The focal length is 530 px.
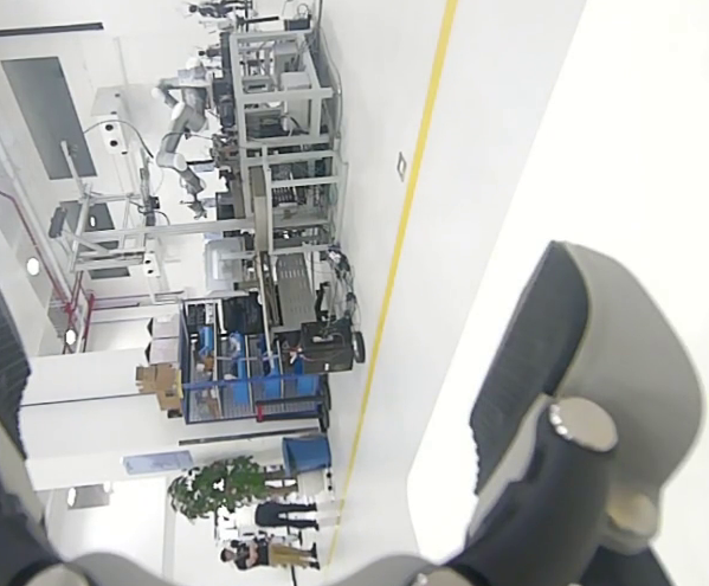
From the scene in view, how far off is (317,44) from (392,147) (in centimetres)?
178.6

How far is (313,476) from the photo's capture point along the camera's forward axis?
6.200 metres

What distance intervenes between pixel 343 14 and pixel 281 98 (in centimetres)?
73.5

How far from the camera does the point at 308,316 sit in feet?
15.539

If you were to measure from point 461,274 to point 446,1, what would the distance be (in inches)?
44.74

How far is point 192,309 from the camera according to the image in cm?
578.2

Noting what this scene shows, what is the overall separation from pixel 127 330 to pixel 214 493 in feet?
7.419

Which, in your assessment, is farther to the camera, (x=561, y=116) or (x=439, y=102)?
(x=439, y=102)

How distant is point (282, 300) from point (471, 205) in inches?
111.69

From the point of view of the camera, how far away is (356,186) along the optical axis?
3.876 metres

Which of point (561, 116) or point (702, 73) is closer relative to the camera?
point (702, 73)

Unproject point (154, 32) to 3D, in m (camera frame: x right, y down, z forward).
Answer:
(-2.196, -2.861, 5.189)

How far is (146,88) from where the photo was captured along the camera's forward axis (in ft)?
18.144

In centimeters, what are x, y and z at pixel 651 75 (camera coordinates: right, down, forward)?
(17.5, -13.5, 34.6)

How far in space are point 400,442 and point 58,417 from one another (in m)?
4.079

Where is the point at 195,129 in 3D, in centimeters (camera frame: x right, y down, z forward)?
(-150.2, -153.7, 461.5)

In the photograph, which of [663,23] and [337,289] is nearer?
[663,23]

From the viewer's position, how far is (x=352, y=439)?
4891 mm

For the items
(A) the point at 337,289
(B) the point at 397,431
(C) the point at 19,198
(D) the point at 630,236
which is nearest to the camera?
(D) the point at 630,236

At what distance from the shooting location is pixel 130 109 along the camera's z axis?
562.5cm

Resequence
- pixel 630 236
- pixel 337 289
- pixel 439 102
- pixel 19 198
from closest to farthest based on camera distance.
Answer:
pixel 630 236 < pixel 439 102 < pixel 337 289 < pixel 19 198

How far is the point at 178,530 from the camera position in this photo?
678.3 centimetres

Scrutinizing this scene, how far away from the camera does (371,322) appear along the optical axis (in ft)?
12.996
